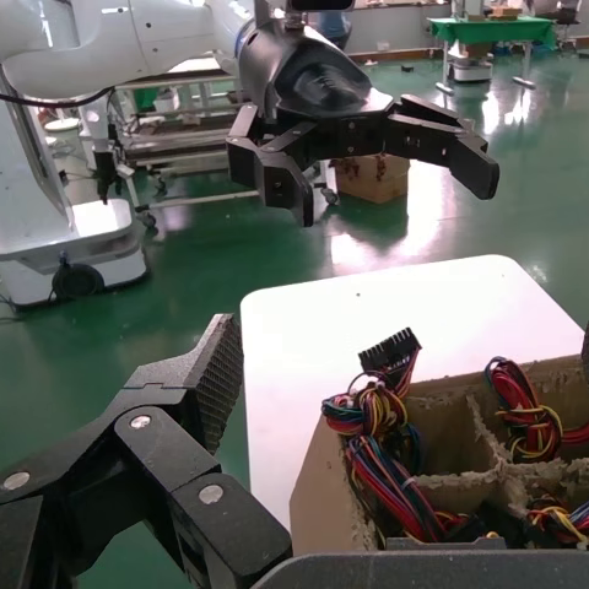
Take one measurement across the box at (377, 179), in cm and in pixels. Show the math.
Physical span ~ 41.2 cm
Edge pixels: (336, 179), (406, 179)
Span in the image = 406 - 336 = 70 px
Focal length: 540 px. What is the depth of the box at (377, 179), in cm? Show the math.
Distance = focal length * physical span / span in the image = 540 * 41.2 / 70 = 317.8 cm
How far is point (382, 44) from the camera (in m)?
6.84
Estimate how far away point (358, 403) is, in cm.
42.0
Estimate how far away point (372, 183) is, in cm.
303.1
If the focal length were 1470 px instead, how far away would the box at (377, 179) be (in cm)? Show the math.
Distance = focal length * physical span / span in the image = 1470 * 41.2 / 70 = 865.2 cm
